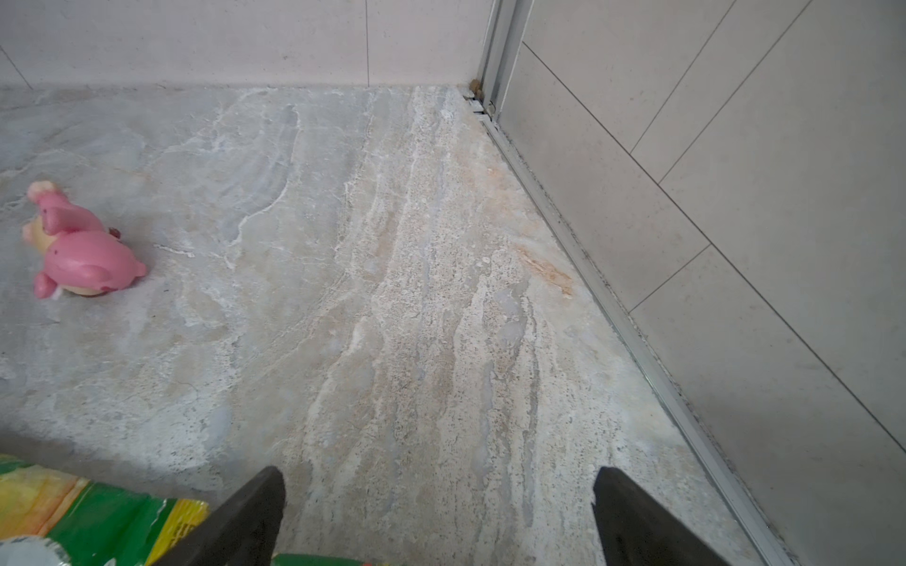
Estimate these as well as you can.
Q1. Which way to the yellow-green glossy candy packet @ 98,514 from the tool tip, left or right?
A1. left

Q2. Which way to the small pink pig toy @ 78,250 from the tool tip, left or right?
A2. left

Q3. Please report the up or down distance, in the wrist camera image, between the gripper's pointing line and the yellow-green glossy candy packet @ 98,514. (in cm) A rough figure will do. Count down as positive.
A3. 4

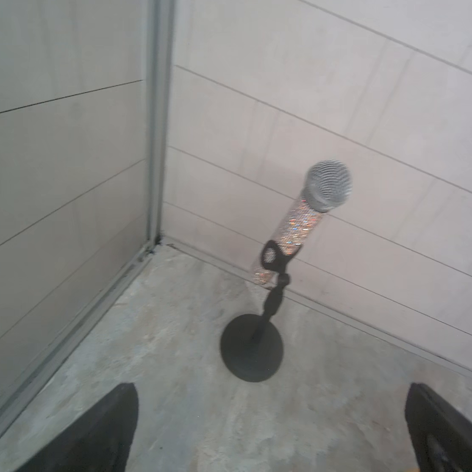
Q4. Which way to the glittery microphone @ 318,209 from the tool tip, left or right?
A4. right

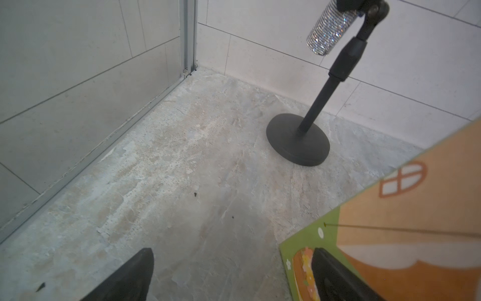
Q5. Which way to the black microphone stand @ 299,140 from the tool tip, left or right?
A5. right

